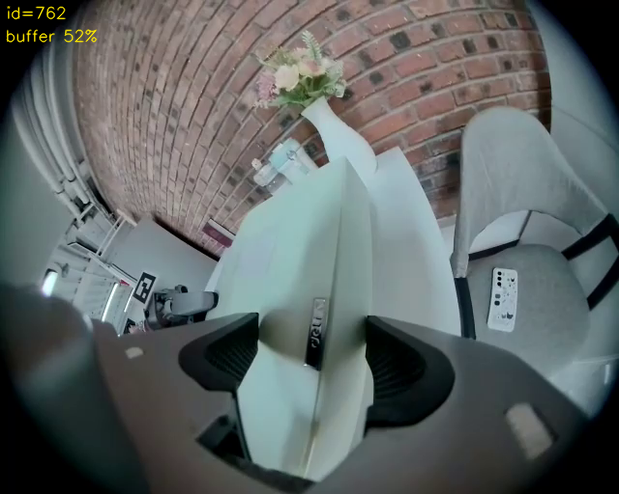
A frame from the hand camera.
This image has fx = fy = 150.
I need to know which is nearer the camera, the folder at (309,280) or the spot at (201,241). folder at (309,280)
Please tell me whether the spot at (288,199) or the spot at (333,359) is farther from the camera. spot at (288,199)
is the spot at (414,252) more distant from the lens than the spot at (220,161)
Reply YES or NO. NO
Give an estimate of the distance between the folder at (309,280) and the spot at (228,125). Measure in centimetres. 55.2
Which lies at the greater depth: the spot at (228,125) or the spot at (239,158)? spot at (239,158)
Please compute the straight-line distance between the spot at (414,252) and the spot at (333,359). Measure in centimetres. 17.2
